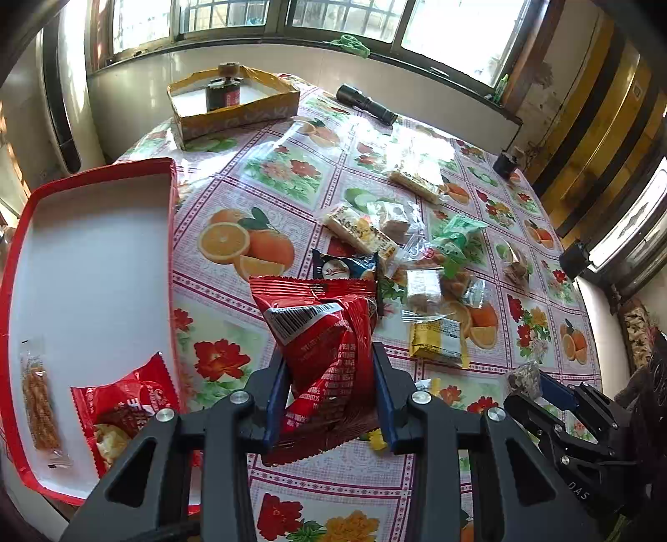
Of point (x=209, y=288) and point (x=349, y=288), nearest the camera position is point (x=349, y=288).
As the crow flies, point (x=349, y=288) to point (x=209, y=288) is 0.125 metres.
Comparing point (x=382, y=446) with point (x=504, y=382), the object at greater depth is point (x=504, y=382).
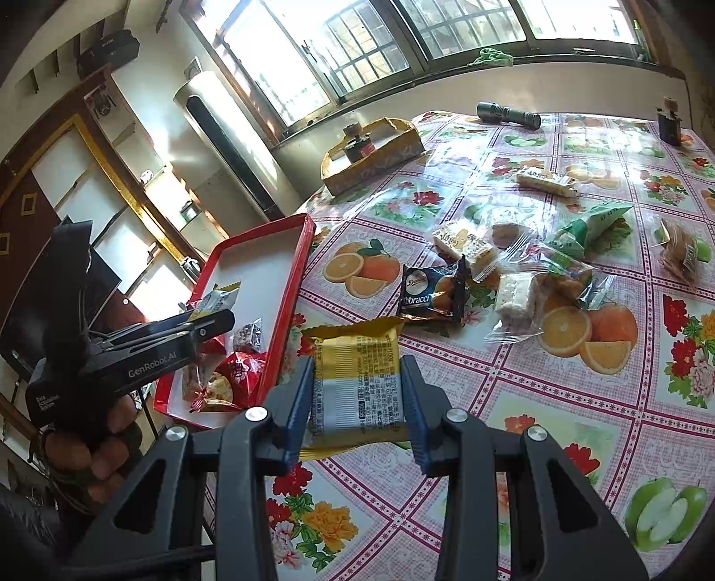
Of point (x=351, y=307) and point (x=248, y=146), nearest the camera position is point (x=351, y=307).
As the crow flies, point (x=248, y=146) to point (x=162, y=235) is 0.902 metres.
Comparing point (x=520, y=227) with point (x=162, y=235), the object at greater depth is point (x=162, y=235).
